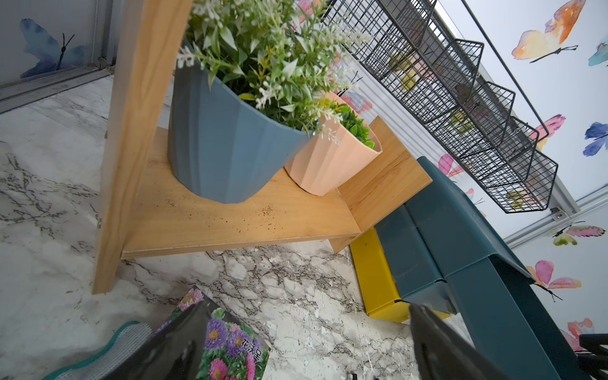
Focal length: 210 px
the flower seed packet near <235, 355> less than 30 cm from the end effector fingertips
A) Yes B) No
A
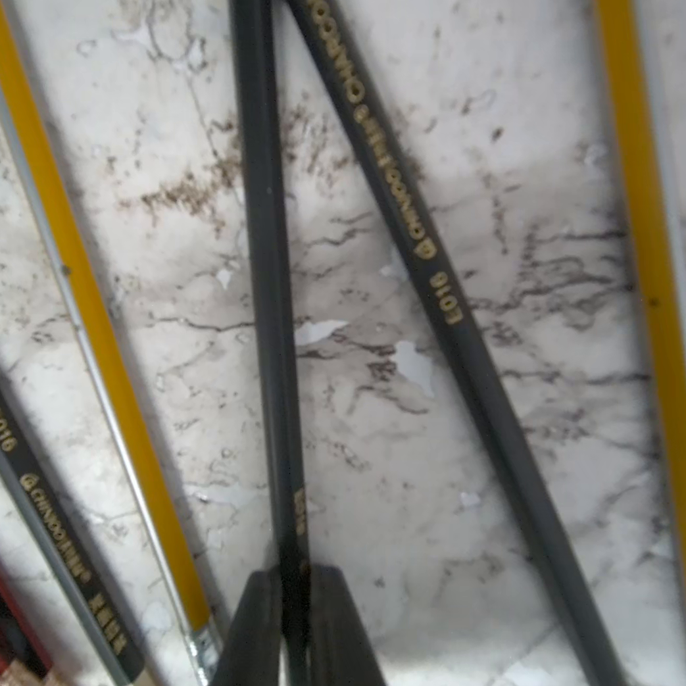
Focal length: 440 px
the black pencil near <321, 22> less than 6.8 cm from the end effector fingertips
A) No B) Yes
A
